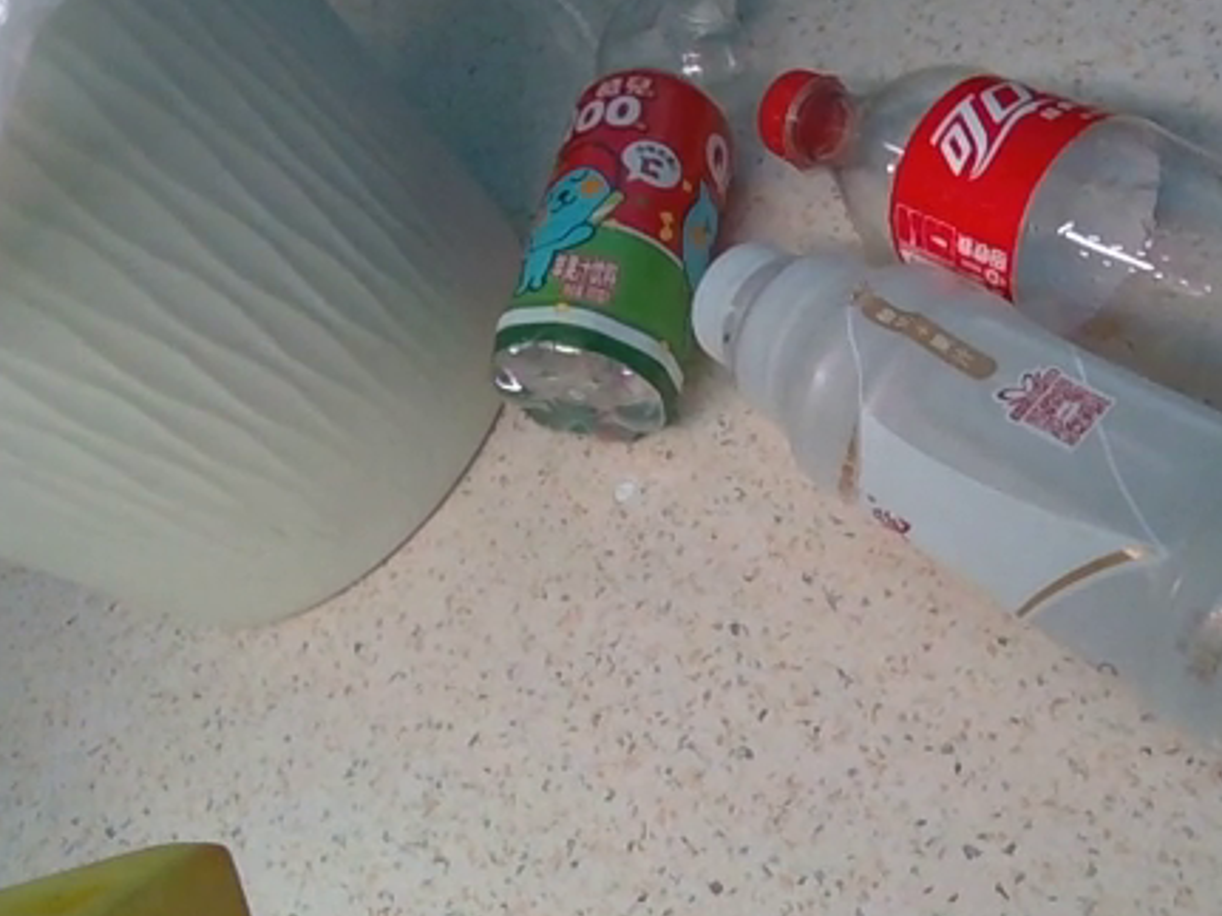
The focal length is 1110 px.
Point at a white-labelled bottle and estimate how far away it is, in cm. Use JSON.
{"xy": [1217, 560], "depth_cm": 21.1}
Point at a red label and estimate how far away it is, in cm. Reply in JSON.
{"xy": [990, 137], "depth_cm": 29.1}
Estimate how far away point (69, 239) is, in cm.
27.9
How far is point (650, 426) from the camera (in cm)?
37.1
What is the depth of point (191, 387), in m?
0.324
